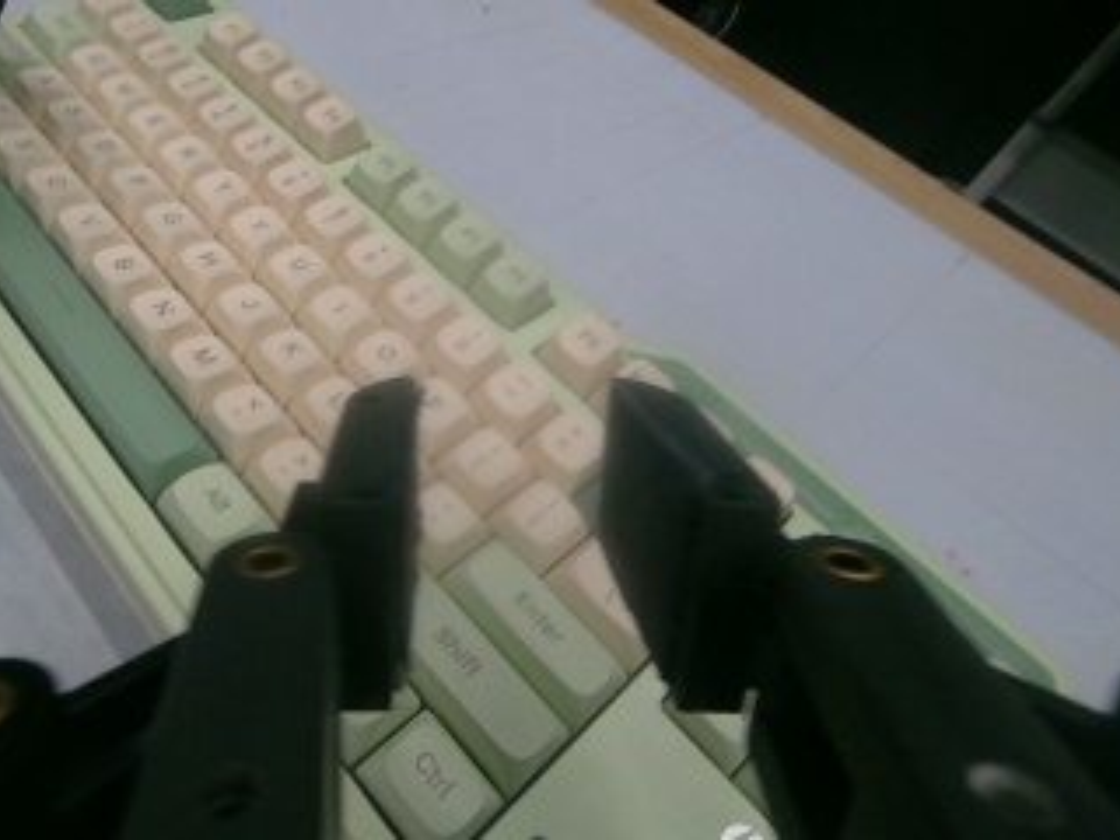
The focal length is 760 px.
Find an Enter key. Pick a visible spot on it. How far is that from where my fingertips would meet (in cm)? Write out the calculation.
Where the fingertips would meet: pixel (510, 464), depth ≈ 11.2 cm
Enter key: pixel (533, 607), depth ≈ 16.0 cm
Forward = object depth − fingertip depth = 16.0 − 11.2 = 4.8 cm
Right of the fingertips ≈ 0.9 cm
Down from the fingertips ≈ 3.3 cm
Distance = √(forward² + right² + down²) = √(4.8² + 0.9² + 3.3²) = 5.9 cm
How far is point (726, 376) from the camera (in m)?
0.265
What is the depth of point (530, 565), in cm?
17.1
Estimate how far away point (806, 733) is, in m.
0.064
